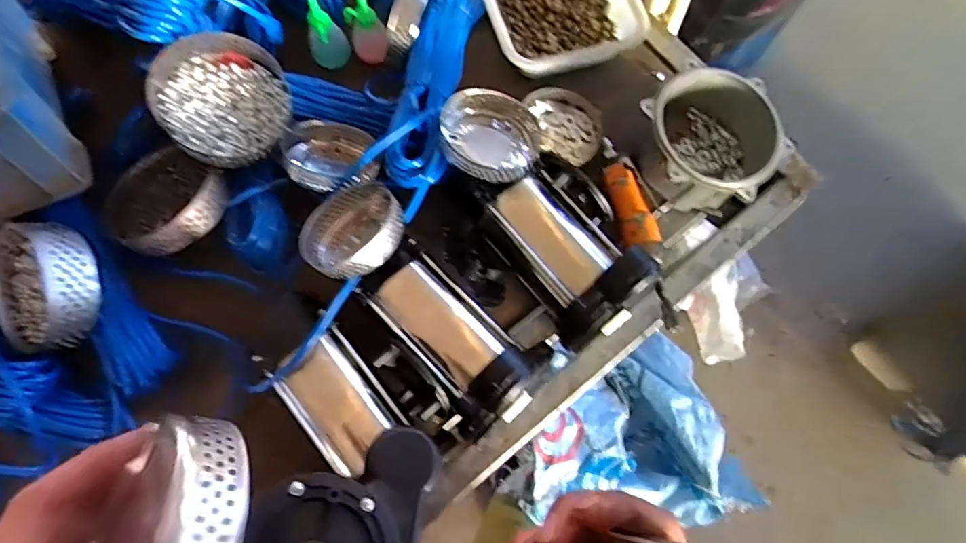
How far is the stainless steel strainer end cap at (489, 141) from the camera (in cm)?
57.0
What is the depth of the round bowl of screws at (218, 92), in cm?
57.1
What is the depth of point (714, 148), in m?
0.571
